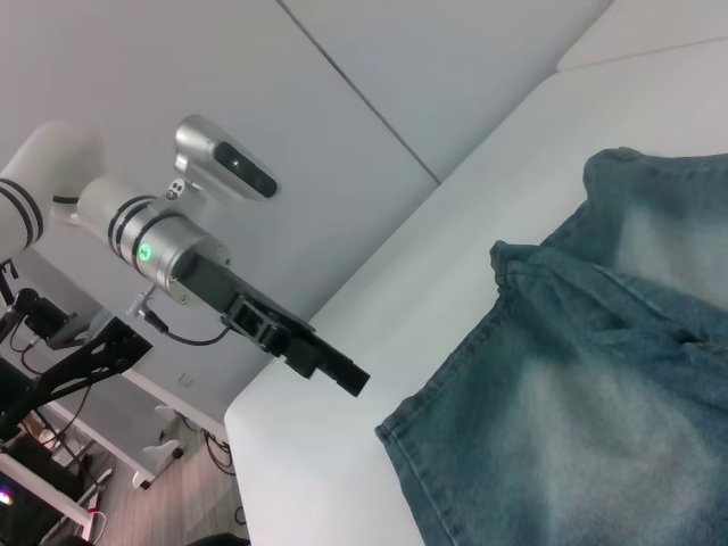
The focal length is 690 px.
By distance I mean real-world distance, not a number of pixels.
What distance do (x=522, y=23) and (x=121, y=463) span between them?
12.240ft

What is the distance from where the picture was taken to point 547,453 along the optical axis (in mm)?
399

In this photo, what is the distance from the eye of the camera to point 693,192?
18.48 inches

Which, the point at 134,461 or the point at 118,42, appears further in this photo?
the point at 134,461

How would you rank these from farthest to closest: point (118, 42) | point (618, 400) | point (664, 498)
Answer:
point (118, 42)
point (618, 400)
point (664, 498)

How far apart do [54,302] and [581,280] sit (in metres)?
1.945

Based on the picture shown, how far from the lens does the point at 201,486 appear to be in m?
2.816

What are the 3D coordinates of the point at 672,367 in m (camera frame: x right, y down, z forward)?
(0.159, 0.049, 0.366)

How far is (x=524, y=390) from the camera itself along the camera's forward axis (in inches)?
17.87

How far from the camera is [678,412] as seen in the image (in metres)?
0.352

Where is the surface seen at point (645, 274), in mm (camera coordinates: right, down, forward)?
(177, 0, 447)

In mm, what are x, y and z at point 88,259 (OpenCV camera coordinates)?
(-318, -17, 780)

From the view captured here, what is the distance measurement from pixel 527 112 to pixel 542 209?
26.5 cm

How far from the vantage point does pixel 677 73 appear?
0.625 metres

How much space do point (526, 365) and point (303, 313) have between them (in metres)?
0.456

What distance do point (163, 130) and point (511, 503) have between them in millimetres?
574

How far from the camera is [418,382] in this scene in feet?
1.838

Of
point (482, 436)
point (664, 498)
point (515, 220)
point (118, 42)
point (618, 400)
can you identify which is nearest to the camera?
point (664, 498)

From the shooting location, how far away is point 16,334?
2.018 metres

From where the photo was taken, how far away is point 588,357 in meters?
0.428

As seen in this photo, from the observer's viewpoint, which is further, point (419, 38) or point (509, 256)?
point (419, 38)

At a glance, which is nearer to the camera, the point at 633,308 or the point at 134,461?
the point at 633,308

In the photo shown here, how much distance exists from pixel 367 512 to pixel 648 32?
58.3cm
